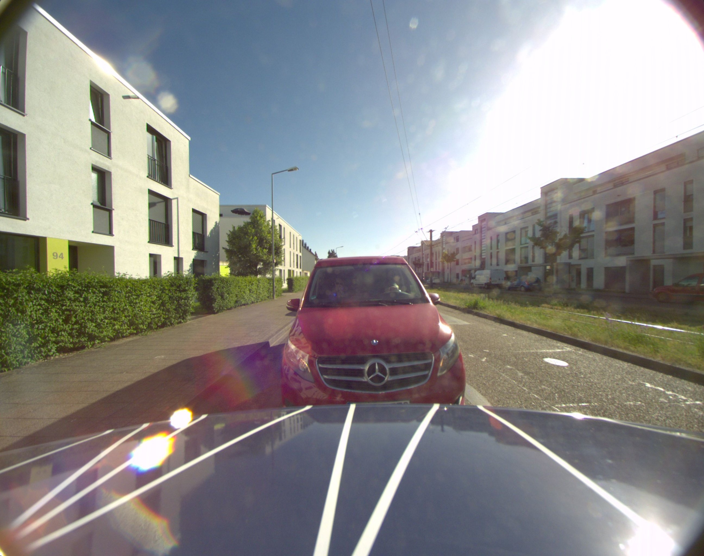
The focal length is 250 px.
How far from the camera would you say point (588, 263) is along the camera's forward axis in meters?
26.4

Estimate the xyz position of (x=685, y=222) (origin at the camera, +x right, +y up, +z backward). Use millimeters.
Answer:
(25149, 4431, -18732)

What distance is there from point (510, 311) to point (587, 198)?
27.5 meters

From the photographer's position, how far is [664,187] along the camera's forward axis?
19.9 m

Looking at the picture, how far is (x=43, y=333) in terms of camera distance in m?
4.20

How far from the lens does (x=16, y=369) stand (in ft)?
12.8

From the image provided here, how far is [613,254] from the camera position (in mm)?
23937

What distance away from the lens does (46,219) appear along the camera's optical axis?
719 centimetres

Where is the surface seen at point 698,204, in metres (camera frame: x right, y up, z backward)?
(25.16, 5.53, -18.01)

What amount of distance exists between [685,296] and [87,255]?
2783 centimetres

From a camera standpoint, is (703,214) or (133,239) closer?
(133,239)

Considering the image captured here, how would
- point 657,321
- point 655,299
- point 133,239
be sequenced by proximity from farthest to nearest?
point 655,299 > point 133,239 > point 657,321

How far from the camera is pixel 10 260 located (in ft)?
23.5

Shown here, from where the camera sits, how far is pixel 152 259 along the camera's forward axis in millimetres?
11292

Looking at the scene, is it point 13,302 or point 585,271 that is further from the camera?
point 585,271

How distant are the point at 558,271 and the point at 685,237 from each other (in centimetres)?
867

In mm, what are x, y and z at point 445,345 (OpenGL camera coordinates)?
(897, -629, -2409)

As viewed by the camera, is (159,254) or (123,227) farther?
(159,254)

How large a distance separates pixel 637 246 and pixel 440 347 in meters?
31.3

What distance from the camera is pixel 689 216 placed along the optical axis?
18479 millimetres

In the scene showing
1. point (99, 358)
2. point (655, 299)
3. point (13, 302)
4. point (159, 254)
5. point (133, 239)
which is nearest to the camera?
point (13, 302)

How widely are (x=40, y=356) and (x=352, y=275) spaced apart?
5.49 m

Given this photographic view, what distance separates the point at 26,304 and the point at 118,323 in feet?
5.23
